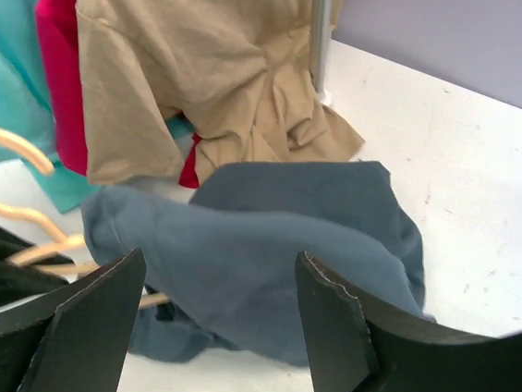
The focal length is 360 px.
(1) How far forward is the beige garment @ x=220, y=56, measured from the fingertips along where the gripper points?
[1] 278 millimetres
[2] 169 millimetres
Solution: 1
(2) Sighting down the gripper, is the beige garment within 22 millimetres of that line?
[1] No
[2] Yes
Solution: 1
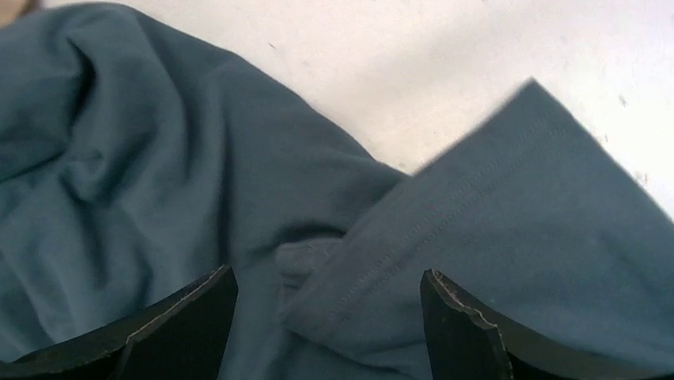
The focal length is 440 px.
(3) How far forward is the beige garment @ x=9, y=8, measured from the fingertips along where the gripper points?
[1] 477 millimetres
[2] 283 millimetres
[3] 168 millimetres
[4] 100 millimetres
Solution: 3
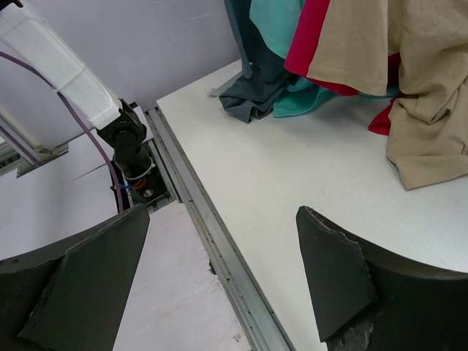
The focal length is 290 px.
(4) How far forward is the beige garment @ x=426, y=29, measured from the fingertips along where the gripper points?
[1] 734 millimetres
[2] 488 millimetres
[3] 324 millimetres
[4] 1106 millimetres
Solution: 3
